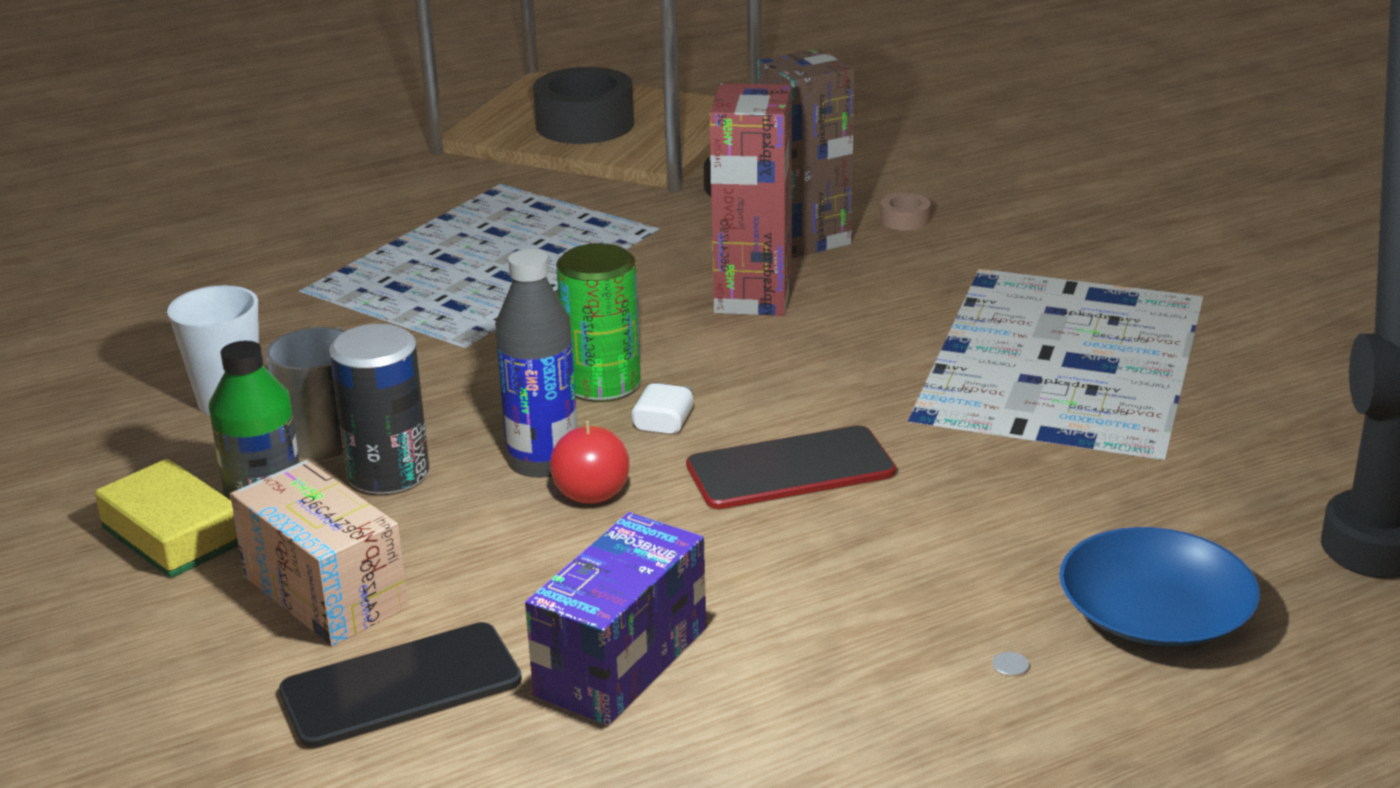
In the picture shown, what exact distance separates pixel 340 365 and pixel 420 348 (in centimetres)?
26.5

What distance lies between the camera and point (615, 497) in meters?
1.488

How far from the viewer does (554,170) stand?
205.0cm

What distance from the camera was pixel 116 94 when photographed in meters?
2.280

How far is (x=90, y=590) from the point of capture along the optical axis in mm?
1397

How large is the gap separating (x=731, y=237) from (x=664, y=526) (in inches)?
18.39

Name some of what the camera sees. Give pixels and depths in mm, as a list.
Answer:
- cup [210,331]: 1558 mm

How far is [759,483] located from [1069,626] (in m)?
0.278

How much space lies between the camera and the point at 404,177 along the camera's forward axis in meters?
2.043

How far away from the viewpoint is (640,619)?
4.101ft

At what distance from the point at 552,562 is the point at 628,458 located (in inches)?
4.36

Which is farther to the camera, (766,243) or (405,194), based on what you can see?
(405,194)

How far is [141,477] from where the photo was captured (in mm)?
1465

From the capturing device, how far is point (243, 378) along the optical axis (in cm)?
140.9

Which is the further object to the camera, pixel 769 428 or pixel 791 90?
pixel 791 90

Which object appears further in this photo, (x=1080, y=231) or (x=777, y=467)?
(x=1080, y=231)

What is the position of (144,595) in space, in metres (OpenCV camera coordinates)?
(-0.406, 0.147, 1.390)

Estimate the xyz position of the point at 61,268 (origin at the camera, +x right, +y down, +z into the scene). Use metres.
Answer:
(-0.628, -0.123, 1.868)
